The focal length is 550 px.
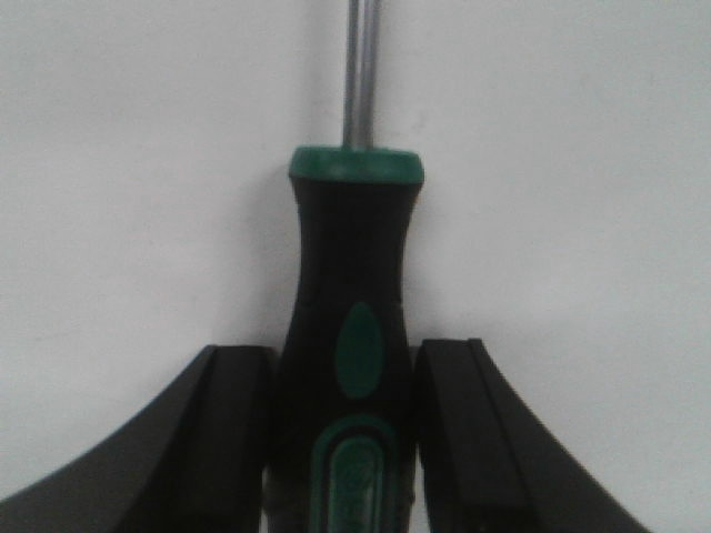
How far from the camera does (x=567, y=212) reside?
0.406 feet

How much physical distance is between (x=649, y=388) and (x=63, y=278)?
137 millimetres

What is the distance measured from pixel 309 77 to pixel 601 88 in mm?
62

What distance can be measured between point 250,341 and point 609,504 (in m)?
0.080

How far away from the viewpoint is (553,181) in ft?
0.400

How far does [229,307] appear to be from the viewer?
0.402ft

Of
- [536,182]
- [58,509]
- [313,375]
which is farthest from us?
[536,182]

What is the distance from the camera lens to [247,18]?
10.8 centimetres

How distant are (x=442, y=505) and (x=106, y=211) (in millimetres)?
85

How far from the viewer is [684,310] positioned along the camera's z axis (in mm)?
132

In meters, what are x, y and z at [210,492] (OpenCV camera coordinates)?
(-0.018, 0.033, 0.074)

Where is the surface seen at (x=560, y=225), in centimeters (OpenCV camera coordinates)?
(4.9, -0.4, 12.4)

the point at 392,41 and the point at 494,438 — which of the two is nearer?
the point at 494,438

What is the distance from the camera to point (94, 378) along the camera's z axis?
12.2cm

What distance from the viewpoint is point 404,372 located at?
0.332ft

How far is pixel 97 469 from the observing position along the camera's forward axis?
0.069 metres

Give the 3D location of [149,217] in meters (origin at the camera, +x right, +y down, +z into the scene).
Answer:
(-0.041, -0.006, 0.116)

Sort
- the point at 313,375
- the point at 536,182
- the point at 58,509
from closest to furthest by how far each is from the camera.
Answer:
the point at 58,509 → the point at 313,375 → the point at 536,182

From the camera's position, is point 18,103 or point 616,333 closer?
point 18,103

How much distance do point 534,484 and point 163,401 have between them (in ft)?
0.180

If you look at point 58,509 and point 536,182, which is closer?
point 58,509

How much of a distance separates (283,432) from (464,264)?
0.177ft

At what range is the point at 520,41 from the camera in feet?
0.375
